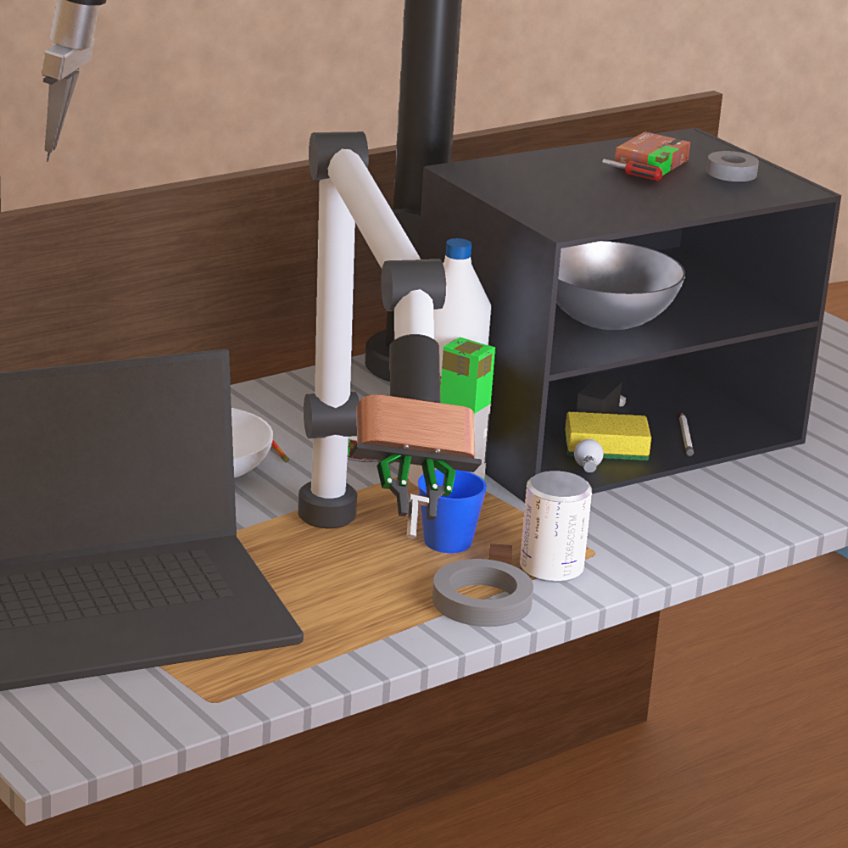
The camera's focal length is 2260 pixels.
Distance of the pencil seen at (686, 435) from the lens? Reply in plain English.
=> The camera depth at the pencil seen at (686, 435) is 2.94 m.
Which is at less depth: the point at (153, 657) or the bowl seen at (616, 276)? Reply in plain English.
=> Depth-wise, of the point at (153, 657) and the bowl seen at (616, 276), the nearer is the point at (153, 657).
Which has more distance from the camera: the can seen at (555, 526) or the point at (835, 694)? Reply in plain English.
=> Comparing the point at (835, 694) with the can seen at (555, 526), the object at greater depth is the point at (835, 694).
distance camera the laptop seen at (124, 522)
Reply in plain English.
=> By my estimate, the laptop seen at (124, 522) is 2.57 m from the camera.
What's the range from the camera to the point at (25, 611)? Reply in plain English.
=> From the viewpoint of this photo, the point at (25, 611) is 2.44 m away.
